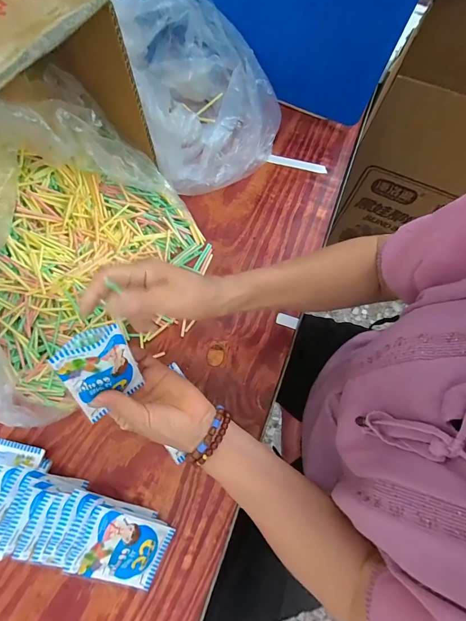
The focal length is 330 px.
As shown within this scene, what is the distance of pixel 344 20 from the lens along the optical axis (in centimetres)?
59.1

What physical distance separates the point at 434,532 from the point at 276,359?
0.277 meters

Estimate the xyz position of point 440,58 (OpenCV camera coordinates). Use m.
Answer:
(0.491, -0.605, 0.827)

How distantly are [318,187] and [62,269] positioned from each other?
0.438 metres

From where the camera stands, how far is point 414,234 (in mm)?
346

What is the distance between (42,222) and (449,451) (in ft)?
1.755

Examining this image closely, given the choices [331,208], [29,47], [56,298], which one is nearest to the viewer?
[29,47]

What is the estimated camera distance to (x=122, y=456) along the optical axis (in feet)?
1.354

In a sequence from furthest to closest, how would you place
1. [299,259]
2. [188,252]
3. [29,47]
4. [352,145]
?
[352,145] → [188,252] → [299,259] → [29,47]

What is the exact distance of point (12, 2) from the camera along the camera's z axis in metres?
0.276

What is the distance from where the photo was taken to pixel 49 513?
348 mm

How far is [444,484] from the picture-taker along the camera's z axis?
22.1cm

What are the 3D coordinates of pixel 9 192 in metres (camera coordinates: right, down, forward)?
(-0.290, -0.153, 0.408)

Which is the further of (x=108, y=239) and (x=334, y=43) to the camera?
(x=334, y=43)

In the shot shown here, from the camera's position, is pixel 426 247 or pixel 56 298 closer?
pixel 426 247

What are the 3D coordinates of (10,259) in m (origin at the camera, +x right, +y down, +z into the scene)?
(-0.299, -0.068, 0.424)

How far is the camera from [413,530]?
0.738ft

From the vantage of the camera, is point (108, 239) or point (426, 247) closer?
point (426, 247)

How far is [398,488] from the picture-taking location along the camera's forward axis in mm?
244

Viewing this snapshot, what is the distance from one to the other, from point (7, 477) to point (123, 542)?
0.148 m

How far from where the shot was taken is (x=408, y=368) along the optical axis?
269mm

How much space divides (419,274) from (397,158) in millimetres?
604

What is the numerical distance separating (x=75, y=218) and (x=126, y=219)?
0.248ft
